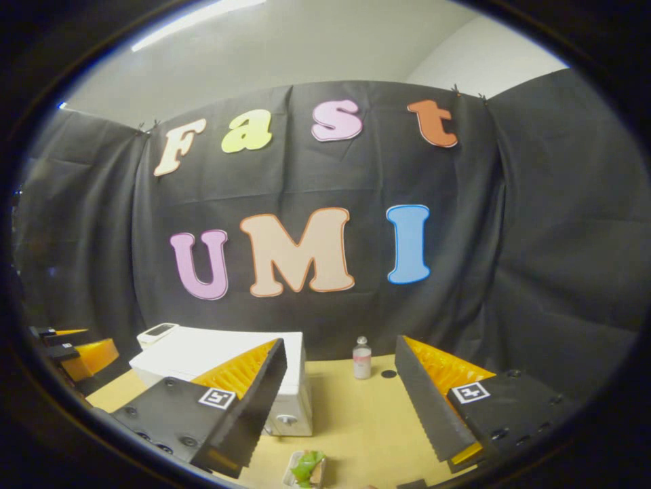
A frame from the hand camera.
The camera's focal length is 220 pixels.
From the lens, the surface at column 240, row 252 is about 0.72 meters away.
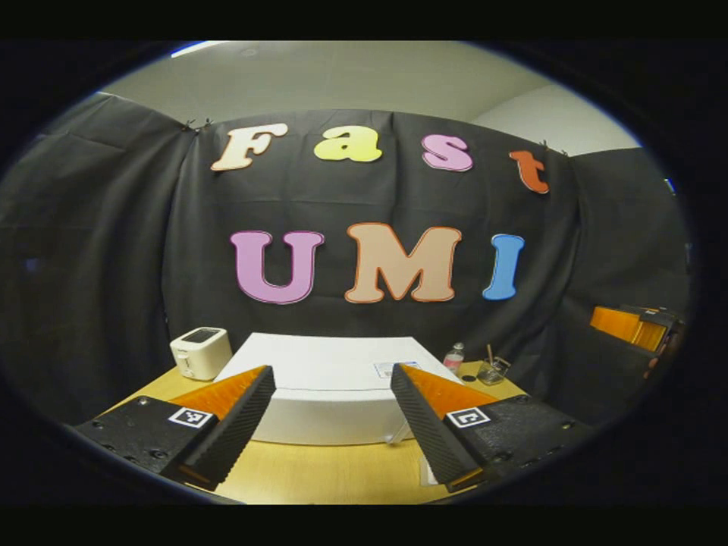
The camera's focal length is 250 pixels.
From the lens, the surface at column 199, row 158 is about 0.57 meters away.
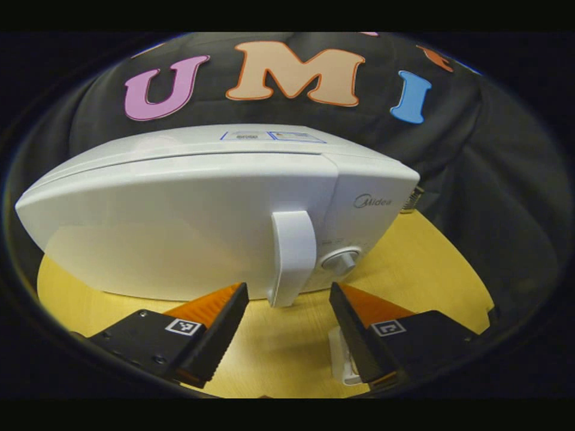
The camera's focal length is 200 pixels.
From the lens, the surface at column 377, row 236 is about 0.17 meters away.
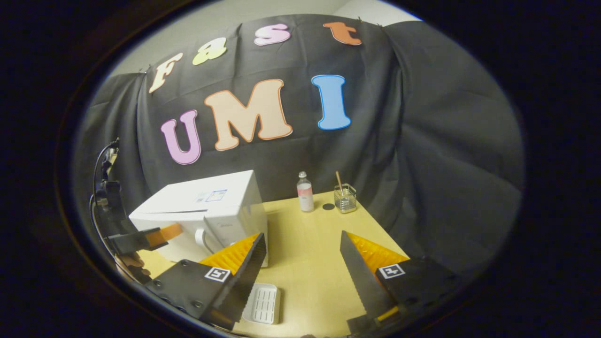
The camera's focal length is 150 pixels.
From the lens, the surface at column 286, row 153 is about 0.66 meters away.
